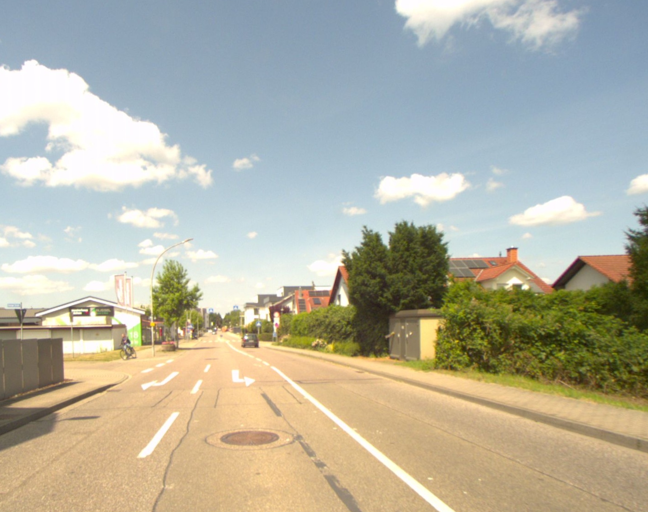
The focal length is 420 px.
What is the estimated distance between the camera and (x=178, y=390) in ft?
37.5

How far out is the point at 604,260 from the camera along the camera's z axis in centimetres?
4455

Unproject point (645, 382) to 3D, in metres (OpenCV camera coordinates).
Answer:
(9.10, 3.87, 14.23)

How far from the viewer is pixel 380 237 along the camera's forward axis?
820 inches

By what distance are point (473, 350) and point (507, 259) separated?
33.8 metres

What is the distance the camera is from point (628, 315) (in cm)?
1758

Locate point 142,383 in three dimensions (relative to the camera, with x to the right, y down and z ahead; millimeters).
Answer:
(-6383, 4377, 13305)

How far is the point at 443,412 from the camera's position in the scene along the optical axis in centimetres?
883

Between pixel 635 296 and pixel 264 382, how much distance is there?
570 inches

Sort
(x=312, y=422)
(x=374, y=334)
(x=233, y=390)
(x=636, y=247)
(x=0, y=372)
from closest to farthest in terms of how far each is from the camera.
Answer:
(x=312, y=422), (x=0, y=372), (x=233, y=390), (x=636, y=247), (x=374, y=334)

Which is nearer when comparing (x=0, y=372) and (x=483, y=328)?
(x=0, y=372)

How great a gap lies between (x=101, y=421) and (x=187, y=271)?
1237 inches

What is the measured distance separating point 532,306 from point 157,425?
17.5m

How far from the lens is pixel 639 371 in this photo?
46.7 ft

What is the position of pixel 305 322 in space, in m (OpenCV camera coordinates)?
(-1.81, 5.74, 36.78)

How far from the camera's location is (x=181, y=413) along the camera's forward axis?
8.04 metres

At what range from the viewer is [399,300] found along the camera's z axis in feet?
67.8

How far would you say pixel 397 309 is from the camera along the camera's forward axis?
19807mm

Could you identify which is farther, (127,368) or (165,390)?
(127,368)

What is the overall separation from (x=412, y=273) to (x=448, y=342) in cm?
568

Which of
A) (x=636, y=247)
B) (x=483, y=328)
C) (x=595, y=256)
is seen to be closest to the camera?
(x=483, y=328)

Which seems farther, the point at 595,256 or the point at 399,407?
the point at 595,256

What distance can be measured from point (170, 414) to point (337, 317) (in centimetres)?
1972
